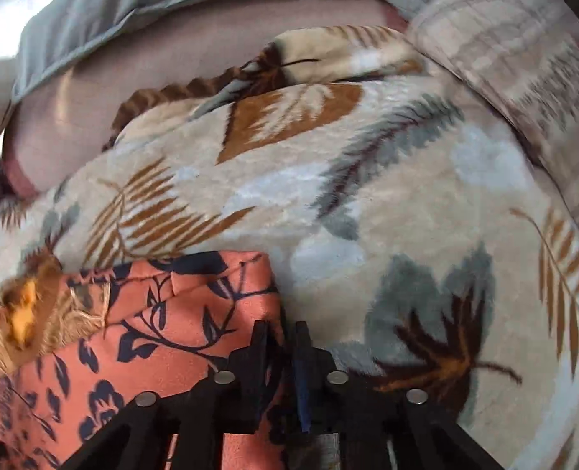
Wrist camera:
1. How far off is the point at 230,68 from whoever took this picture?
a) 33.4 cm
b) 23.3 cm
b) 23.3 cm
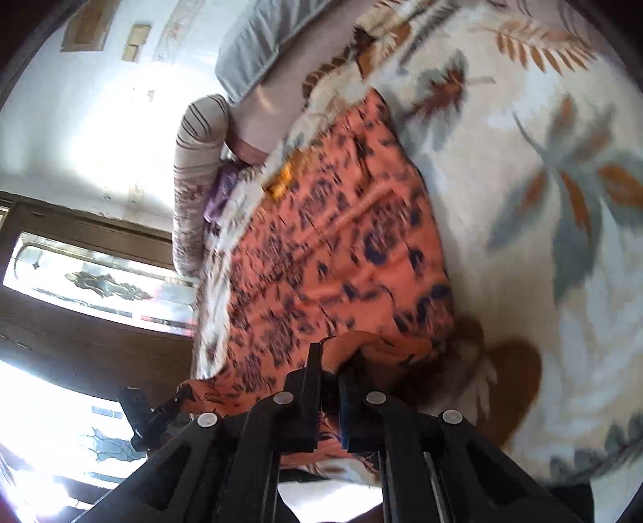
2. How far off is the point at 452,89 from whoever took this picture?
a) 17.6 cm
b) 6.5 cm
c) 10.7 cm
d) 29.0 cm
a) 17.6 cm
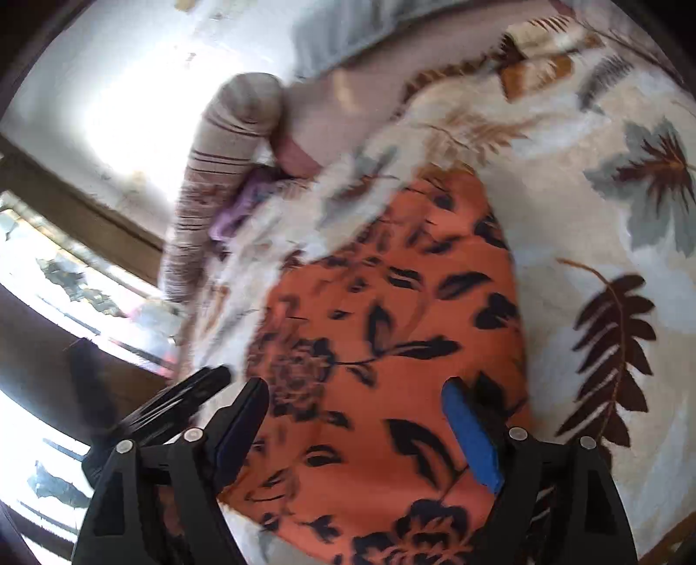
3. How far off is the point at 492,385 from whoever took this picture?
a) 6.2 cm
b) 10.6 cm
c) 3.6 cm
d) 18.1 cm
b) 10.6 cm
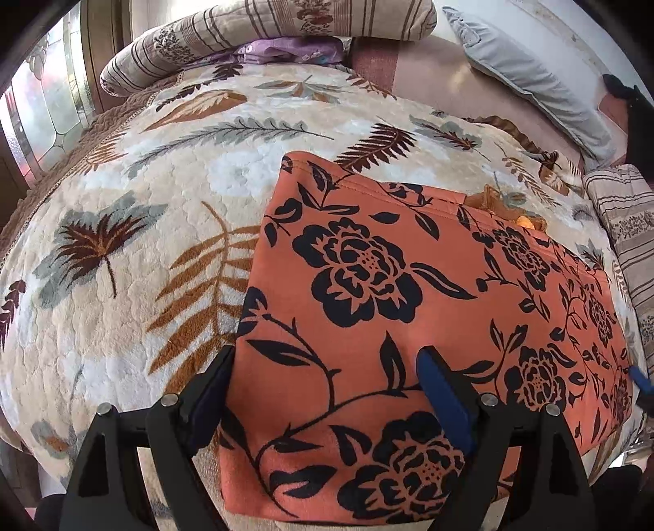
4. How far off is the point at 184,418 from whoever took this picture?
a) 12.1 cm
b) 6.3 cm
b) 6.3 cm
